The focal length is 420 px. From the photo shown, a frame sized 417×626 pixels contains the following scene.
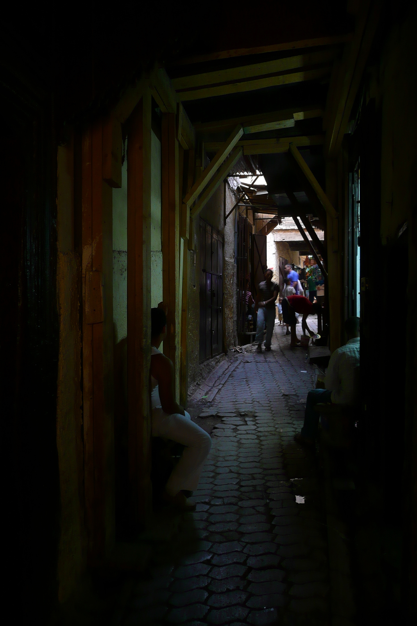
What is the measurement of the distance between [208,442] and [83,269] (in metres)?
1.57

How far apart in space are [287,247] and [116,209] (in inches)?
764

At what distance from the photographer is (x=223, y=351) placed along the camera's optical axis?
31.2 ft

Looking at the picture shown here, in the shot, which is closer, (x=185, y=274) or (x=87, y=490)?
(x=87, y=490)

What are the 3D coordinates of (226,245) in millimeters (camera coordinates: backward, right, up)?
(-10141, 441, 1627)

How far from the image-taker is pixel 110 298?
8.16ft

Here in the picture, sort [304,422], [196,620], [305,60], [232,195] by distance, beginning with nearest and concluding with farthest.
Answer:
[196,620], [305,60], [304,422], [232,195]

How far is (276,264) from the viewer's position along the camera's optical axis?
1992 cm

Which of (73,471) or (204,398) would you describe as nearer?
(73,471)

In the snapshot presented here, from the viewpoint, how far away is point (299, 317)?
2144 centimetres

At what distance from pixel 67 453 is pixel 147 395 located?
81 cm

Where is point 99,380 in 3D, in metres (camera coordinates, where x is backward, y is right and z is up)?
(-2.42, -0.62, -0.38)

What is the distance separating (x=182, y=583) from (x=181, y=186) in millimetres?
4232

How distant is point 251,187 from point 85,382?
10.6 metres

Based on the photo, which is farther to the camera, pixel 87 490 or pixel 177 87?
pixel 177 87

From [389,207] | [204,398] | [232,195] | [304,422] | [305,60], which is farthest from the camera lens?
[232,195]

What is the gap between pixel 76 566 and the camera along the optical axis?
227 centimetres

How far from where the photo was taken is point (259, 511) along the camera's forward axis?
3.18 meters

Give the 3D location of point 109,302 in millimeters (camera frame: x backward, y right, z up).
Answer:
(-2488, -582, 61)

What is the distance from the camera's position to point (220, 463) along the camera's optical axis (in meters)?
4.09

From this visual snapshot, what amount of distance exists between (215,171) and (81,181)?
313cm

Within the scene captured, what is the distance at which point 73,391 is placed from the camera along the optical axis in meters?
2.31

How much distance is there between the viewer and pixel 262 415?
18.3 ft
